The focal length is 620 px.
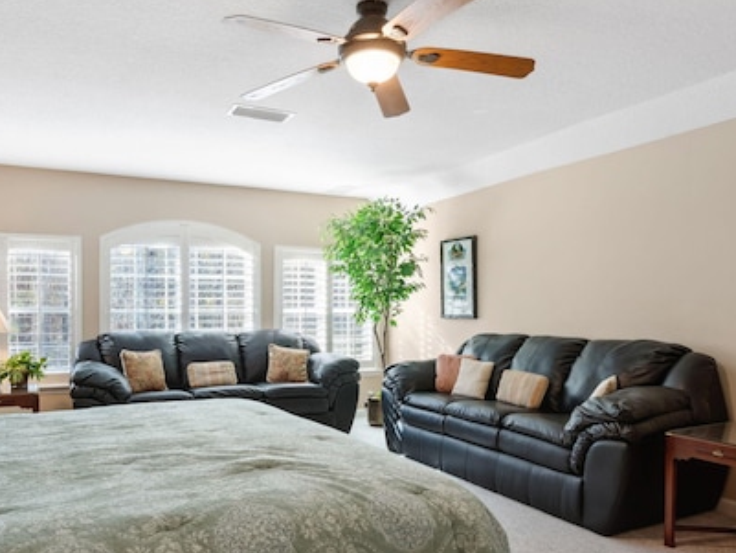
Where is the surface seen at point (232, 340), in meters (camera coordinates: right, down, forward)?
(-1.39, 0.66, 6.28)

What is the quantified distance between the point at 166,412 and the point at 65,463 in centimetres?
95

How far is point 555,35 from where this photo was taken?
10.8 feet

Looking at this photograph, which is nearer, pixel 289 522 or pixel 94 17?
pixel 289 522

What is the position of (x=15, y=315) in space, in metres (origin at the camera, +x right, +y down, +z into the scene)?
(-3.34, 0.37, 5.80)

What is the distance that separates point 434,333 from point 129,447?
15.9ft

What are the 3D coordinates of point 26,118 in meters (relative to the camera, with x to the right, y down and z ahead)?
(-2.46, -1.13, 4.49)

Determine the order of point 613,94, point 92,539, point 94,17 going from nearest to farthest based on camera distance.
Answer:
1. point 92,539
2. point 94,17
3. point 613,94

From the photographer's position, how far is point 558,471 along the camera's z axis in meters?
3.73

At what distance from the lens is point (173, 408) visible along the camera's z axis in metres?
3.08

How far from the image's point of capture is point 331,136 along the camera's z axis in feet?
16.6

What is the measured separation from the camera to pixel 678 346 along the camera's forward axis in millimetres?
4119

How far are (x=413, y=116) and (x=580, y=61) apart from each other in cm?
134

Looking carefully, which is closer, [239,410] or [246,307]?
[239,410]

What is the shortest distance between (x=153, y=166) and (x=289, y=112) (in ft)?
6.92

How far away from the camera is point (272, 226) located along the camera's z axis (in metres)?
7.10

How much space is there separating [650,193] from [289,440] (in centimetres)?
343

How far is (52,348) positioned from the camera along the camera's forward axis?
19.5 feet

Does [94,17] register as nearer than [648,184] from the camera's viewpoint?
Yes

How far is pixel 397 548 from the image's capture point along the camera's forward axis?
5.37 ft

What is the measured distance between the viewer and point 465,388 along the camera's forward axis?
16.7 feet

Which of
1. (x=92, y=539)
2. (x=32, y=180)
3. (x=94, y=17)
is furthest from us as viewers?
(x=32, y=180)

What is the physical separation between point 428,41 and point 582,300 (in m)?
2.63
